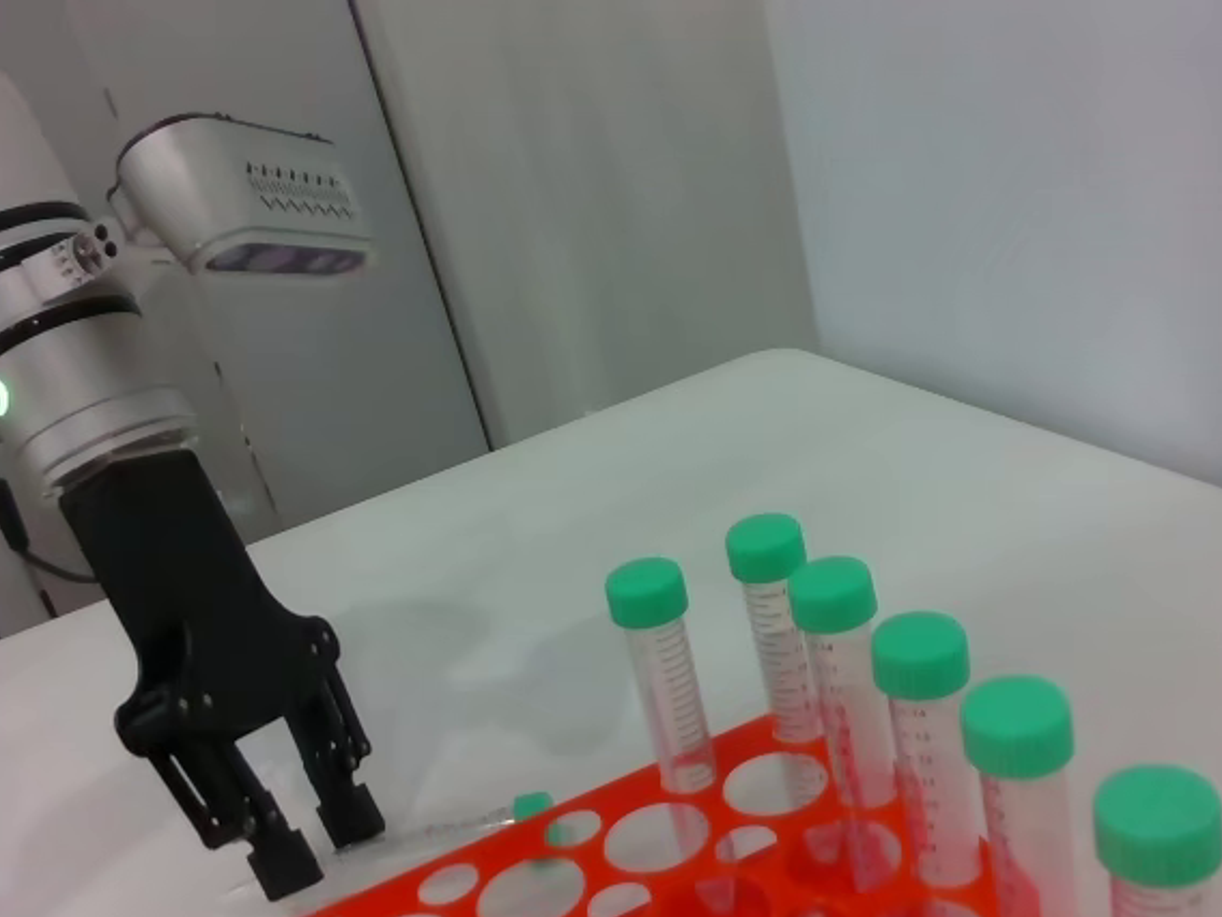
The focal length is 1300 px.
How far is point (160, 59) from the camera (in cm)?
200.1
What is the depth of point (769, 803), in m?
0.377
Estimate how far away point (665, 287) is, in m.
1.470
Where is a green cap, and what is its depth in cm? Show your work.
Location: (1158, 814)
Opposite edges: (1158, 767), (1158, 885)
Size in pixels = 885 - 767 = 118 px
Physical size ≈ 2.1 cm
Depth = focal length * physical size / size in pixels = 1300 * 2.1 / 118 = 23.1 cm
